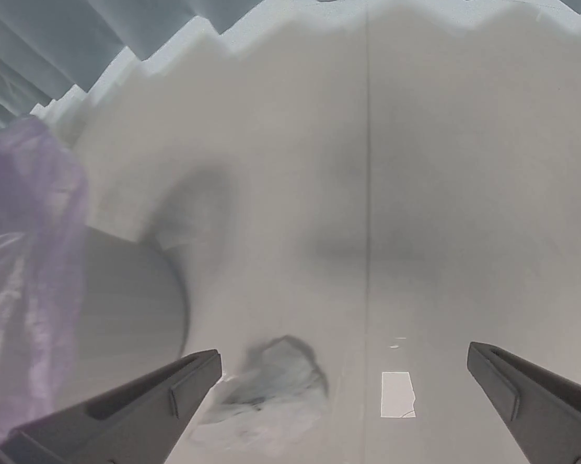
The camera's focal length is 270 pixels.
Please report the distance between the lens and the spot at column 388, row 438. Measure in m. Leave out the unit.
0.207

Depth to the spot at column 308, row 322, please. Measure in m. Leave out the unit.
0.262

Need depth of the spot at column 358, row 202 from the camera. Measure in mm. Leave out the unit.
275

